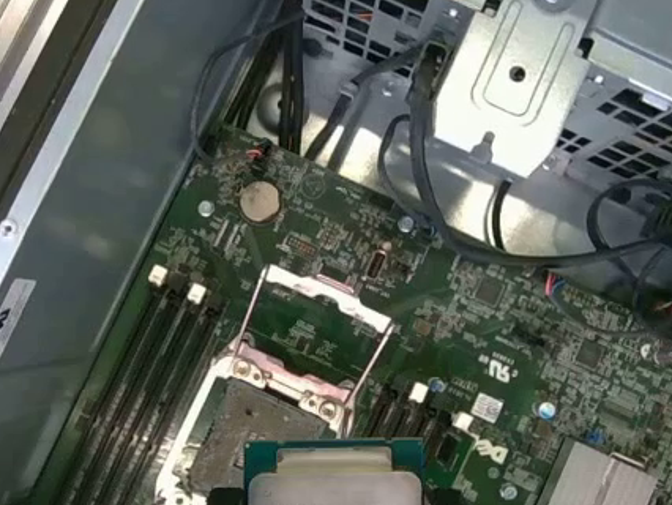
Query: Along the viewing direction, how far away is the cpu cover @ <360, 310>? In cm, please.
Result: 30.2cm.
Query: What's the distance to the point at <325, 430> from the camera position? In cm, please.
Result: 30.3cm.
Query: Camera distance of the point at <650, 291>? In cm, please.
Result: 32.6cm.
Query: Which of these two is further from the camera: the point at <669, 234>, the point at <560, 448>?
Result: The point at <560, 448>.
